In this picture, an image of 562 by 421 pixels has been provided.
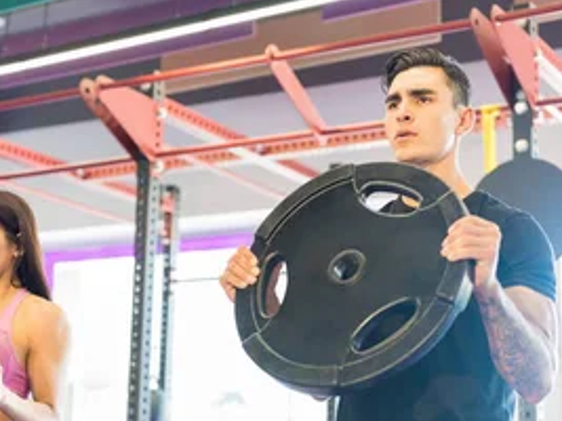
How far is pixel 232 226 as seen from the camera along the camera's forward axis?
314 inches

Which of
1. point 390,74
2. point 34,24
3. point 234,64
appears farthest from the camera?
point 34,24

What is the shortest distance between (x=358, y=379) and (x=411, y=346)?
0.09m

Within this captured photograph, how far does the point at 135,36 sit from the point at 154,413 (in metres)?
1.96

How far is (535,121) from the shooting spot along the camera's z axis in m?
3.80

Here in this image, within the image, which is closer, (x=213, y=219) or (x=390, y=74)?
(x=390, y=74)

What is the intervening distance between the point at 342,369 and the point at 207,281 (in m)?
6.75

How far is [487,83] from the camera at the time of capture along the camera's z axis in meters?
6.76

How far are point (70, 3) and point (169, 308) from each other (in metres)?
2.29

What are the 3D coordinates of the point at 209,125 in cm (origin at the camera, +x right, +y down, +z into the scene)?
(-33, -39, 509)

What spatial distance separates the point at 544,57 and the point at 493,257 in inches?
98.7

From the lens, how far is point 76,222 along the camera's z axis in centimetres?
820

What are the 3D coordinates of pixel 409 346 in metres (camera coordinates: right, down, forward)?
(0.19, 0.20, 1.59)

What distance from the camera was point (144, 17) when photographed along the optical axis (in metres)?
7.20

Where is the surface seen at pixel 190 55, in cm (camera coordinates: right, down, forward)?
(-60, -103, 738)

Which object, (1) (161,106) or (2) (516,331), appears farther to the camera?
(1) (161,106)

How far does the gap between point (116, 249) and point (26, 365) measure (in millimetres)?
6253

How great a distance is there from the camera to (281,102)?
7349mm

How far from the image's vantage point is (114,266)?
8.92 m

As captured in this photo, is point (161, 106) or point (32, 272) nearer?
point (32, 272)

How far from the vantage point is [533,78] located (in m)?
3.86

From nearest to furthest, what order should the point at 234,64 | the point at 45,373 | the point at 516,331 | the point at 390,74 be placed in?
the point at 516,331 → the point at 390,74 → the point at 45,373 → the point at 234,64

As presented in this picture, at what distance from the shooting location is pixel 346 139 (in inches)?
183
